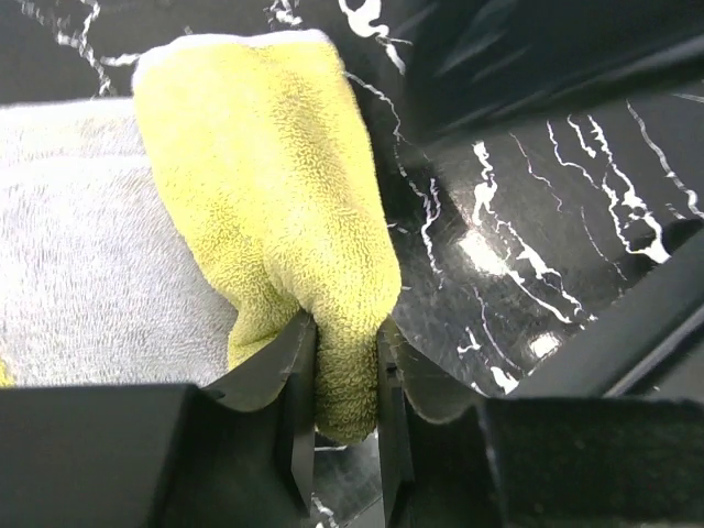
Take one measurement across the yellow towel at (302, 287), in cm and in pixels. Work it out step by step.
Actual size: about 12.8 cm
Endpoints: (223, 35), (350, 441)
Apparent size = sqrt((350 - 223)^2 + (441 - 35)^2) = 425 px
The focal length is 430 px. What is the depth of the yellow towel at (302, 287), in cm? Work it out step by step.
Distance = focal length * actual size / apparent size = 430 * 12.8 / 425 = 13.0 cm
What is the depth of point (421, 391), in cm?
8.0
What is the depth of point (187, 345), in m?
0.168
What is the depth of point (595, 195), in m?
0.211
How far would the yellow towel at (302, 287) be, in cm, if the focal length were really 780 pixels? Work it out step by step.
Distance = focal length * actual size / apparent size = 780 * 12.8 / 425 = 23.5 cm
